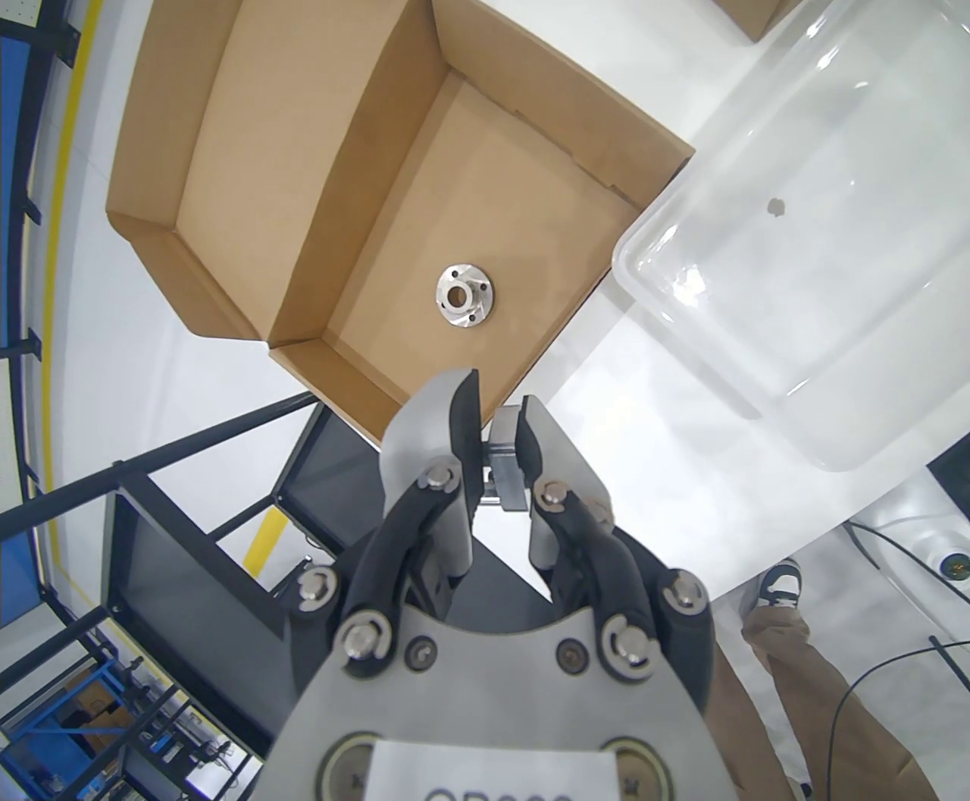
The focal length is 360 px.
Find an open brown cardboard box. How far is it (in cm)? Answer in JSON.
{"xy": [301, 191], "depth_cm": 29.4}
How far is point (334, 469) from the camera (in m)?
0.677
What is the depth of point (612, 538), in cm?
7.9
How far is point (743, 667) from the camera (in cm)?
102.3
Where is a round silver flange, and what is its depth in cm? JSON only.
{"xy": [464, 295], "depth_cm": 33.5}
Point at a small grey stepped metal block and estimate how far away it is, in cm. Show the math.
Location: (505, 460)
Opposite edges: (498, 409), (505, 511)
Size in the image = sqrt((505 - 498)^2 + (511 - 409)^2) = 102 px
Real size ≈ 3.7 cm
Depth = focal length * real size / size in the image = 360 * 3.7 / 102 = 13.1 cm
